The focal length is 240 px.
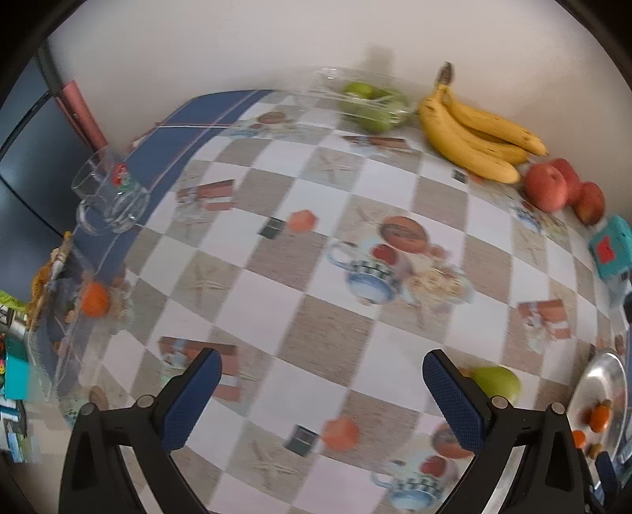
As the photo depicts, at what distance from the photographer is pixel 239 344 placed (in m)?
0.201

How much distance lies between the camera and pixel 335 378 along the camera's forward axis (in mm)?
185

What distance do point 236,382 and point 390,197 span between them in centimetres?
24.0

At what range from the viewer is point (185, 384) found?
0.074 meters

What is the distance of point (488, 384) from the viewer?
0.471ft

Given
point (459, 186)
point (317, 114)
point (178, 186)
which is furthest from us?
point (317, 114)

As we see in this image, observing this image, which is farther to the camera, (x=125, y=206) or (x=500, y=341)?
(x=125, y=206)

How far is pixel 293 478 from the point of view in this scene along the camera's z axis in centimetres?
15.1

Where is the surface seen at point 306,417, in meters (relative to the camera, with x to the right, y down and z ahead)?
(-0.011, 0.112, 0.173)

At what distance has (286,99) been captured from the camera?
0.363 metres

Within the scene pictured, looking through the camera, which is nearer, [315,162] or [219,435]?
[219,435]

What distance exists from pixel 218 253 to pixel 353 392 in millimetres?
187

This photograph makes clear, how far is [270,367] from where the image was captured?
19.1cm

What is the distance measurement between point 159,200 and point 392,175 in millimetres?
317

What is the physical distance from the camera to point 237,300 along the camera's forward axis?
0.217 meters

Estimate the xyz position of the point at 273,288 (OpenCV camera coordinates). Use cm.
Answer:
(-4.2, 0.9, 21.9)

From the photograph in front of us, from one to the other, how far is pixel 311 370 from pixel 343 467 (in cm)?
9.0

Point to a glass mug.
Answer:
(111,197)
